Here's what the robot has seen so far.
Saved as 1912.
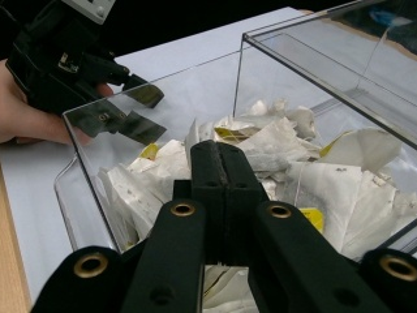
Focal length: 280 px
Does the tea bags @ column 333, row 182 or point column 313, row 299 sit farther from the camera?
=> The tea bags @ column 333, row 182
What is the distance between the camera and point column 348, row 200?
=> 6.0 in
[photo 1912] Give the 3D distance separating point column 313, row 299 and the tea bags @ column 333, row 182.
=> 4.8 in
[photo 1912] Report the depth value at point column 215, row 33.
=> 17.5 in
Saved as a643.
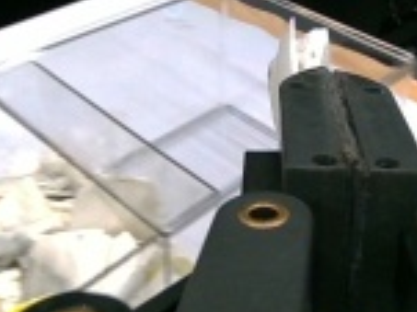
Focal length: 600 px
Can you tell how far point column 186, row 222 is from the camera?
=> 9.2 in
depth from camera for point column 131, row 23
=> 14.5 in
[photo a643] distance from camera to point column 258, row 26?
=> 16.1 in
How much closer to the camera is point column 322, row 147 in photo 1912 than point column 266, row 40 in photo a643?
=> 8.5 in
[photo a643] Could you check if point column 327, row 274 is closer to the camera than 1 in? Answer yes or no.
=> No
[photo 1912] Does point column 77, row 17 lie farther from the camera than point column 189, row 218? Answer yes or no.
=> Yes
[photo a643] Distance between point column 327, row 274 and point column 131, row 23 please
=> 12.0 in
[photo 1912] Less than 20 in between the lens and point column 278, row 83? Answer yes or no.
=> Yes
